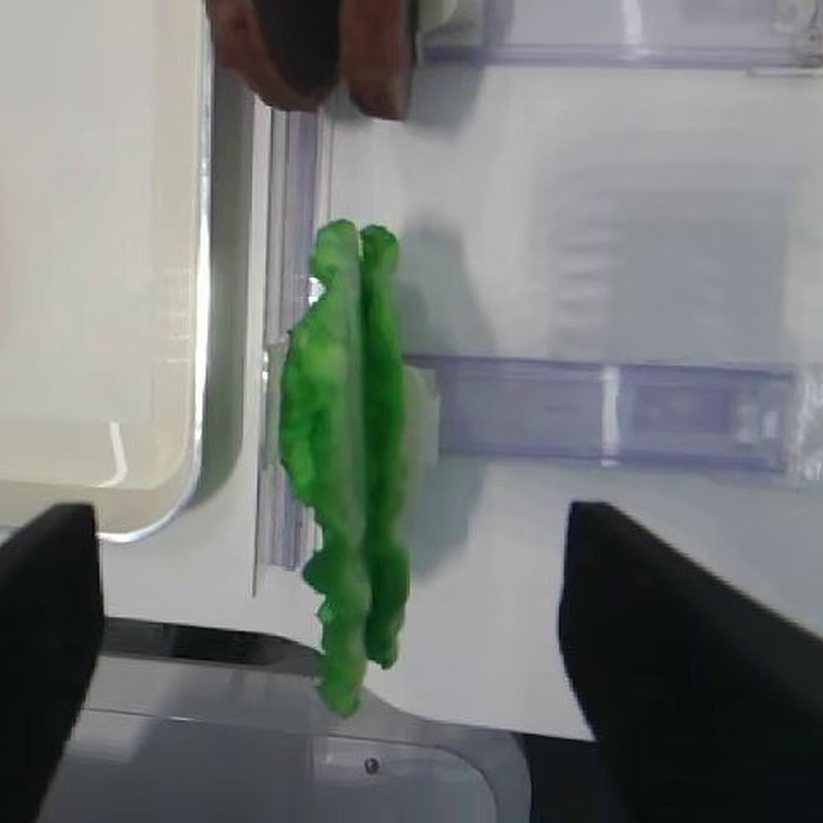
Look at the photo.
Query: In the gripper's frame, what is the left/right and up/down move toward the white tray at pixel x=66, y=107, in millimetres?
Result: 88 left, 51 up
Query: Tell me the along-axis distance from the gripper's tips to the white tray. Report lengths in millimetres.
Result: 194
